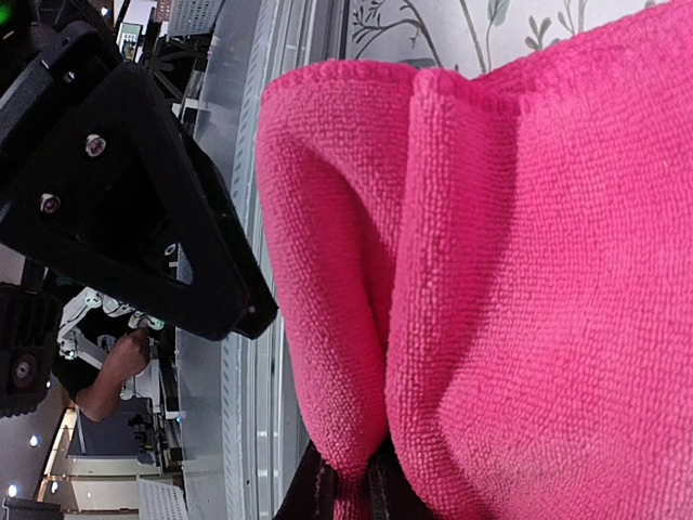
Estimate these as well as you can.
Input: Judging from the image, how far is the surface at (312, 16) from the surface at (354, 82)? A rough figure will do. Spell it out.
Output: One hundred sixty-four millimetres
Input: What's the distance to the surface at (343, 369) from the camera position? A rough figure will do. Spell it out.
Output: Seventy-five millimetres
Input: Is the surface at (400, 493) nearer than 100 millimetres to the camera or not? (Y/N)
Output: Y
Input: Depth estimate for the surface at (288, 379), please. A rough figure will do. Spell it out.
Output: One hundred eighty-four millimetres
